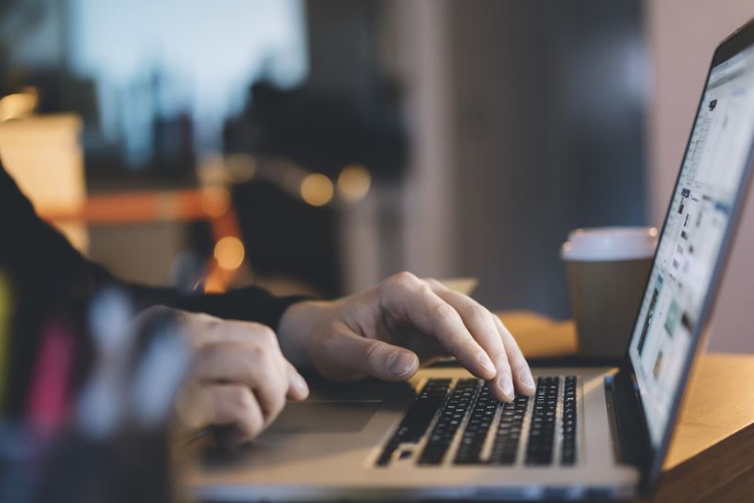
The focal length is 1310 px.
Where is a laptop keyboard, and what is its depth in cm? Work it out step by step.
Pixel: (487, 426)
Endpoints: (390, 437), (576, 420)
Apparent size = √((576 − 390)² + (437 − 420)²) = 187 px
Physical size ≈ 11.4 cm
Distance = focal length × physical size / apparent size = 1310 × 11.4 / 187 = 79.9 cm
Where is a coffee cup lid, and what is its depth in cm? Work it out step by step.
Pixel: (610, 244)
Endpoints: (562, 247), (657, 241)
Apparent size = √((657 − 562)² + (247 − 241)²) = 95 px
Physical size ≈ 7.6 cm
Distance = focal length × physical size / apparent size = 1310 × 7.6 / 95 = 104.8 cm
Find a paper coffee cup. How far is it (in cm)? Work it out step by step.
Pixel: (607, 284)
Endpoints: (597, 356), (615, 228)
Apparent size = √((615 − 597)² + (356 − 228)²) = 129 px
Physical size ≈ 10.4 cm
Distance = focal length × physical size / apparent size = 1310 × 10.4 / 129 = 105.6 cm
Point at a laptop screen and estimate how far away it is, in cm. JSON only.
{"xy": [698, 226], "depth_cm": 77.1}
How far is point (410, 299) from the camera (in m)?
0.93
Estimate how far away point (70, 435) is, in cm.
51.5
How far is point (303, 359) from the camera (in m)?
1.01
